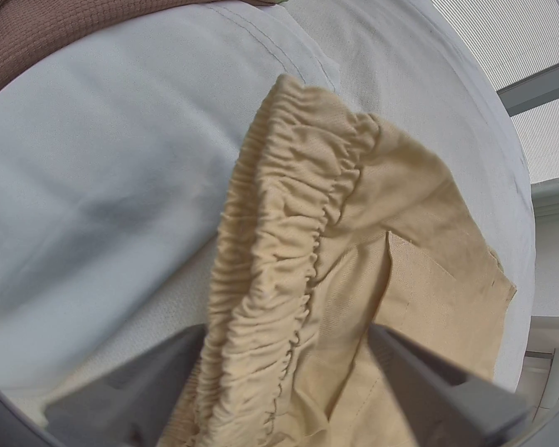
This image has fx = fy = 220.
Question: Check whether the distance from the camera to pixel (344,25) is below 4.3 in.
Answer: No

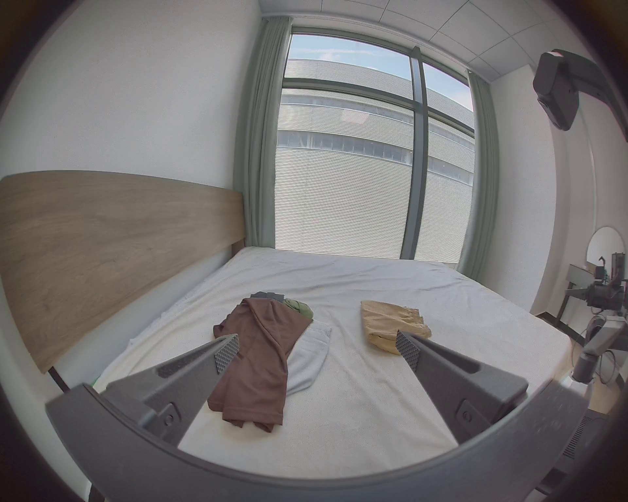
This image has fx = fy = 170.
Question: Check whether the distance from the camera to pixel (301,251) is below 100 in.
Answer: Yes

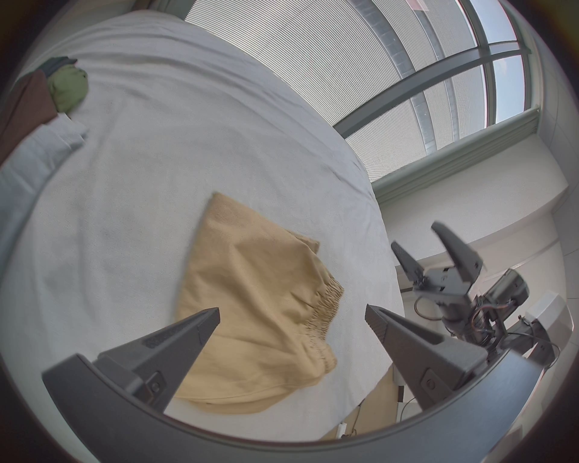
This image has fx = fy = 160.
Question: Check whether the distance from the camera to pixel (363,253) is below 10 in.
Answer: No

